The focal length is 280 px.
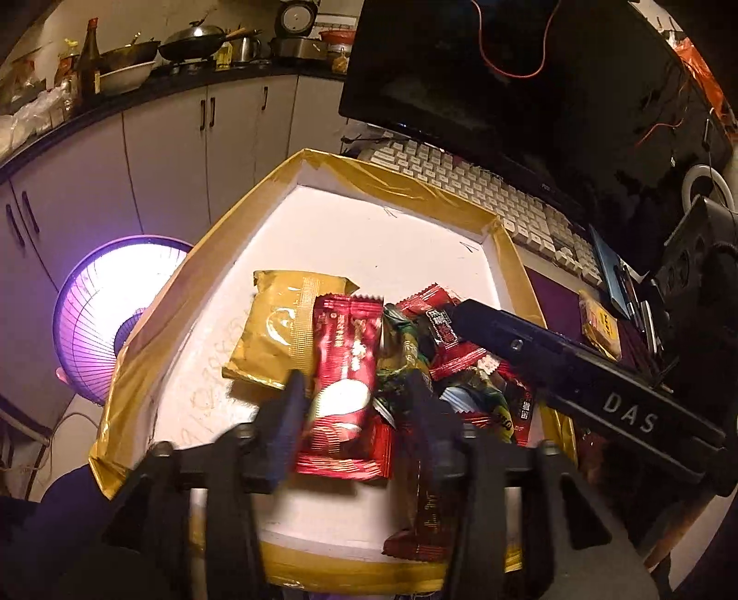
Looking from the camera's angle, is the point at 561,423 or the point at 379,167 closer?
the point at 561,423

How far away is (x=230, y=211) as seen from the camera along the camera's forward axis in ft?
0.538

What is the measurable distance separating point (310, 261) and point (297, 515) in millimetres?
168

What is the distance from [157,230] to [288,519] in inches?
42.05

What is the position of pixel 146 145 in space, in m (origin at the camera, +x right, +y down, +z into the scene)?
(-0.651, -0.490, 0.605)

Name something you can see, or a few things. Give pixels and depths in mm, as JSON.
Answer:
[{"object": "gold packet", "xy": [272, 333], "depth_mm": 132}, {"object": "glowing heater", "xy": [111, 314], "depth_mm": 375}, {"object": "long red packet", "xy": [346, 383], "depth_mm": 116}]

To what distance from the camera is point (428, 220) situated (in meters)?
0.299

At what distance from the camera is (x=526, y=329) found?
9.8 cm

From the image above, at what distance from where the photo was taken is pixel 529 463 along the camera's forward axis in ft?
0.209

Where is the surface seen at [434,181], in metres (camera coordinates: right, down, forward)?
(0.098, -0.153, 0.324)

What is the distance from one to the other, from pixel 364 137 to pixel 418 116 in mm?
90

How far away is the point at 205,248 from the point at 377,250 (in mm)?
143

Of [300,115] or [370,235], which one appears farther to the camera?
[300,115]

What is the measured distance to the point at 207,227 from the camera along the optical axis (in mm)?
1143

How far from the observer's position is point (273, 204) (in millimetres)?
233

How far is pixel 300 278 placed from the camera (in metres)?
0.155

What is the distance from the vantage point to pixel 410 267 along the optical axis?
0.785ft

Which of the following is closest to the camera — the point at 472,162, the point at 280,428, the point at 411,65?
the point at 280,428
